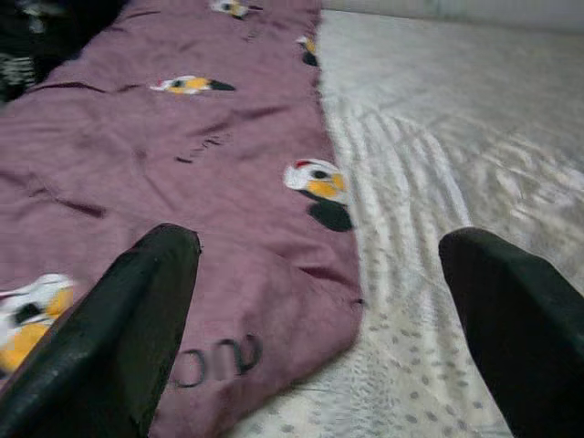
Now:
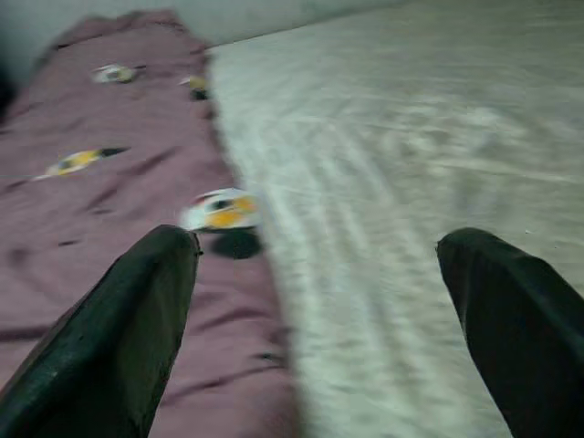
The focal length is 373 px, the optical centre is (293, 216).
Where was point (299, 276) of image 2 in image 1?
[377, 262]
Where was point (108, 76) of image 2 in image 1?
[224, 6]
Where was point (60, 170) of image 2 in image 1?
[175, 87]
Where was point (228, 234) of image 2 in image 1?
[323, 203]
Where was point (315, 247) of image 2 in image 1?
[394, 242]
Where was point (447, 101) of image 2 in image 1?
[543, 151]
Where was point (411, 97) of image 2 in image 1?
[510, 134]
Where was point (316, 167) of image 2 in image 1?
[406, 170]
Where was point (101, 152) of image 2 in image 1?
[214, 84]
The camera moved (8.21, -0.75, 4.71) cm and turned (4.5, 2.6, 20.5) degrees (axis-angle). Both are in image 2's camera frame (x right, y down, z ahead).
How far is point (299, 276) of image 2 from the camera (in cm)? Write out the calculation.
Same point in image 1: (377, 262)
Lens distortion: small
Without the rotation = (377, 262) rotated by (-4.5, -2.6, -20.5) degrees = (376, 261)
Parallax in x = 376 - 299 = 77 px
Pixels from centre = 376 - 293 = 83 px
Depth = (focal length * move right - pixels from centre * move ahead) / parallax = (373 * 8.21 - 83 * 4.71) / 77 = (3062.33 - 390.93) / 77 = 2671.4 / 77 = 34.7 cm
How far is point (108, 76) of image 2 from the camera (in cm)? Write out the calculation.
Same point in image 1: (224, 6)
Lens distortion: small
Without the rotation = (224, 6) rotated by (-4.5, -2.6, -20.5) degrees = (147, 79)
Parallax in x = 147 - 108 = 39 px
Pixels from centre = 147 - 293 = -146 px
Depth = (focal length * move right - pixels from centre * move ahead) / parallax = (373 * 8.21 - (-146) * 4.71) / 39 = (3062.33 - (-687.66)) / 39 = 3749.99 / 39 = 96.2 cm
